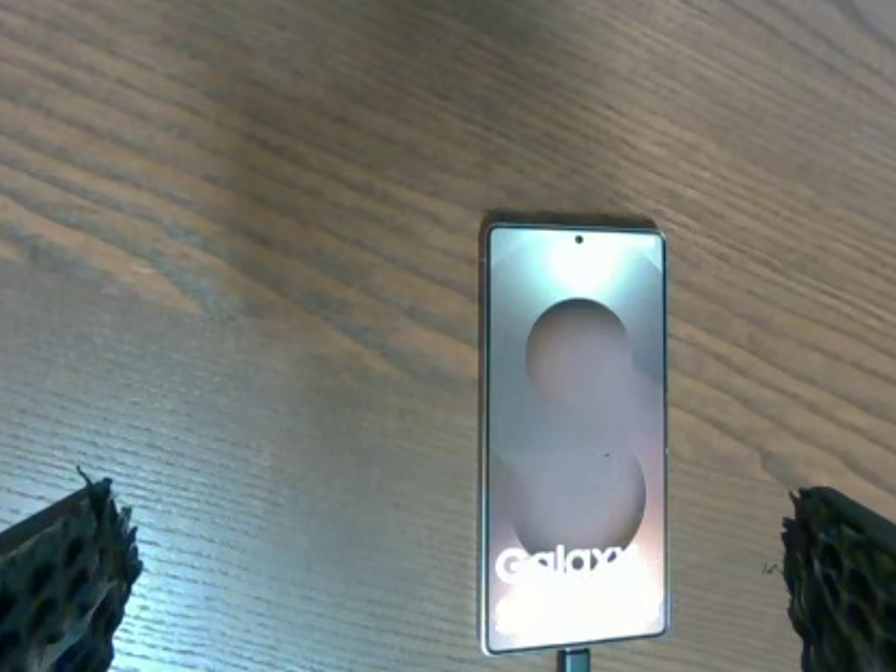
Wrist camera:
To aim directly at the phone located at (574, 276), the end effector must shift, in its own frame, down.
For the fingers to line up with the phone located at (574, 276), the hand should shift 0.05 meters to the right.
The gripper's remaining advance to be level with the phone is 0.18 meters.
